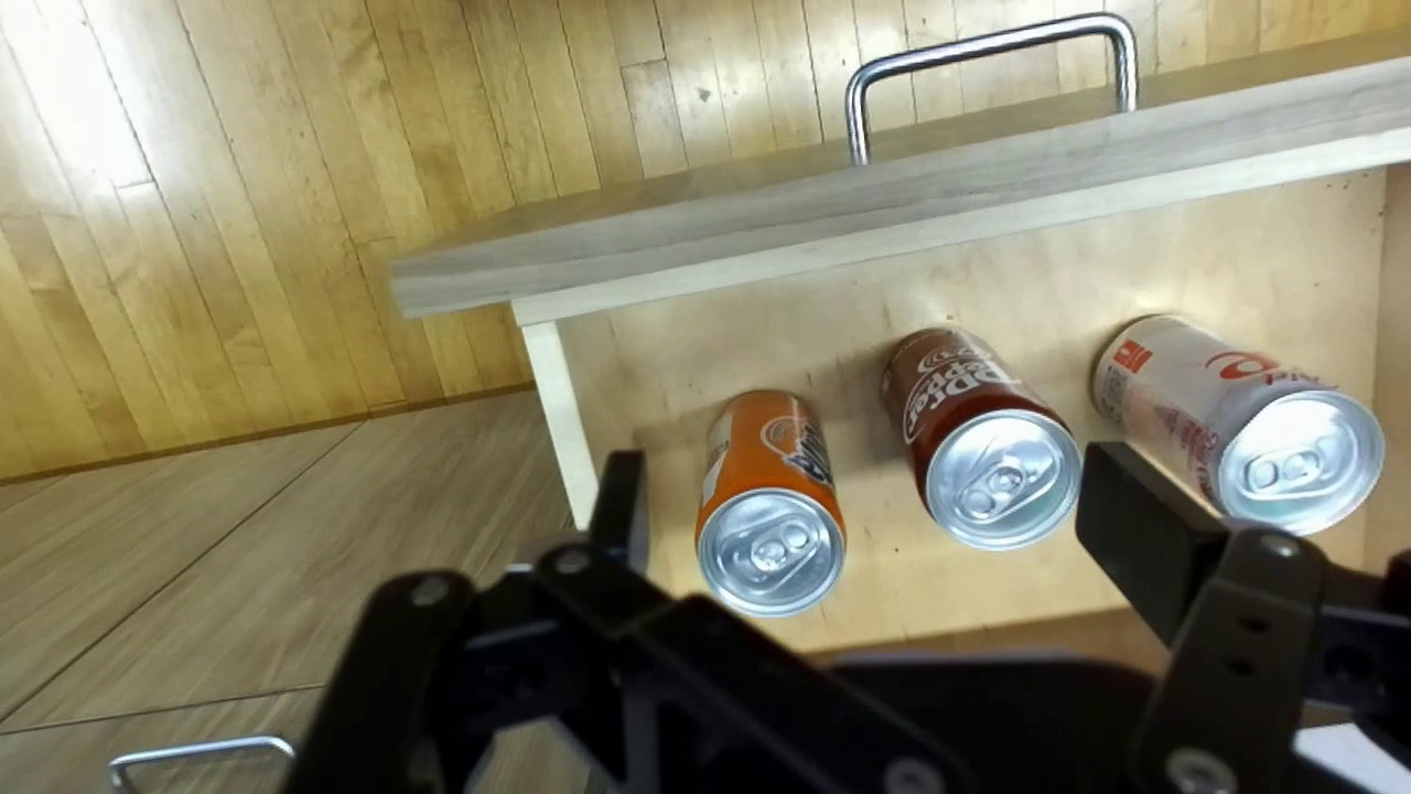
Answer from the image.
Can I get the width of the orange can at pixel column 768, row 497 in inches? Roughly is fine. I'd say 2 inches.
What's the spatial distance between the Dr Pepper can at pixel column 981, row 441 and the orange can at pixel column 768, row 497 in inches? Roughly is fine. ~3 inches
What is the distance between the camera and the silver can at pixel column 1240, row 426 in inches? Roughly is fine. Roughly 11 inches from the viewpoint.
